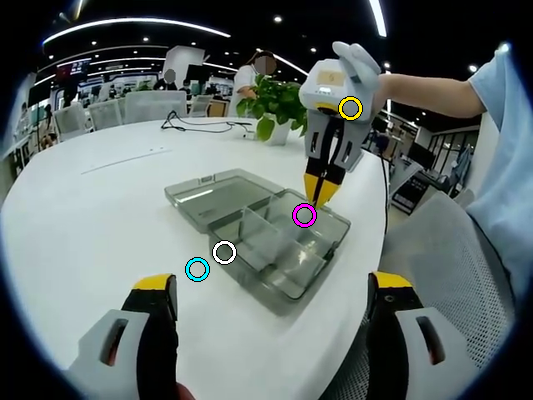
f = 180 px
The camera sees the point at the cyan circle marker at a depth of 6.8in.
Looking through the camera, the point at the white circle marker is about 6.3in away.
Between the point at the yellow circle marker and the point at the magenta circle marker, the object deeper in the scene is the point at the magenta circle marker.
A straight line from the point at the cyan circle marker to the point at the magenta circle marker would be 7.0in long.
